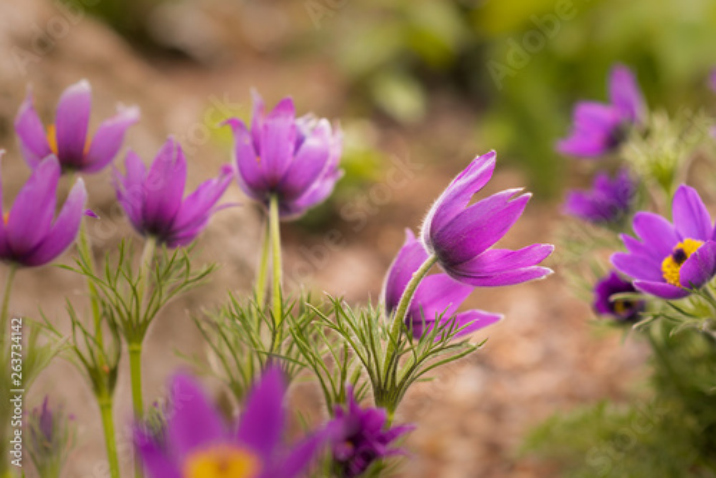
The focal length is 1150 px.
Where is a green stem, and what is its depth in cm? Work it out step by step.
Position in the image: (275, 258)
Endpoints: (272, 195), (278, 324)
Apparent span = √((278 - 272)² + (324 - 195)²) = 129 px
True span ≈ 5.0 cm
Depth = focal length × true span / apparent span = 1150 × 5.0 / 129 = 44.6 cm
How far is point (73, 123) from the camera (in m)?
0.457
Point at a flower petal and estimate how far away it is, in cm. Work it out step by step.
Position in the image: (73, 123)
Endpoints: (68, 165), (79, 82)
Apparent span = √((79 - 68)² + (165 - 82)²) = 84 px
True span ≈ 3.4 cm
Depth = focal length × true span / apparent span = 1150 × 3.4 / 84 = 46.5 cm
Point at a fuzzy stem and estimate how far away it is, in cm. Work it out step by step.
Position in the image: (264, 268)
Endpoints: (259, 306), (268, 221)
Apparent span = √((268 - 259)² + (306 - 221)²) = 85 px
True span ≈ 3.4 cm
Depth = focal length × true span / apparent span = 1150 × 3.4 / 85 = 46.0 cm
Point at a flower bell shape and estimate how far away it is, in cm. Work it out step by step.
Position in the image: (480, 232)
Endpoints: (450, 183), (513, 284)
Apparent span = √((513 - 450)² + (284 - 183)²) = 119 px
True span ≈ 4.1 cm
Depth = focal length × true span / apparent span = 1150 × 4.1 / 119 = 39.6 cm
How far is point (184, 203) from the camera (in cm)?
44.3
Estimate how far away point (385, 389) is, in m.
0.394
